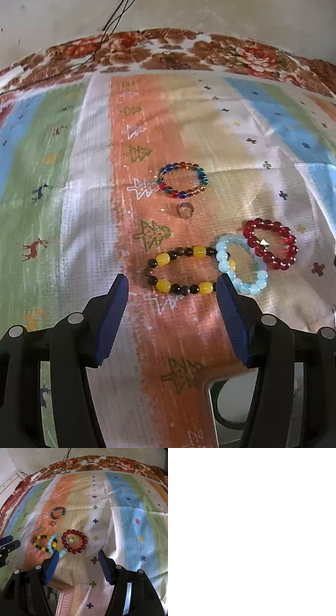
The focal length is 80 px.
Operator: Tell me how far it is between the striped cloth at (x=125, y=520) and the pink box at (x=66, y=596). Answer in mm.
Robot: 249 millimeters
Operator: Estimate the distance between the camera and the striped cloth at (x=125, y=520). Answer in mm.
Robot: 220 millimeters
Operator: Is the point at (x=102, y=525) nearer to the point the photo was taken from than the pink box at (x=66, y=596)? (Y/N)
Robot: N
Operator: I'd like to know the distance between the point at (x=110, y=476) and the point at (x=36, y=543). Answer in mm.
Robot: 531 millimeters
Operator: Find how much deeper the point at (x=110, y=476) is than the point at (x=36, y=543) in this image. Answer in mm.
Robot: 164 millimeters
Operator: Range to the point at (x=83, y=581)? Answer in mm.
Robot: 158 millimeters
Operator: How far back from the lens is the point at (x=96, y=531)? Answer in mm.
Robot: 221 millimeters
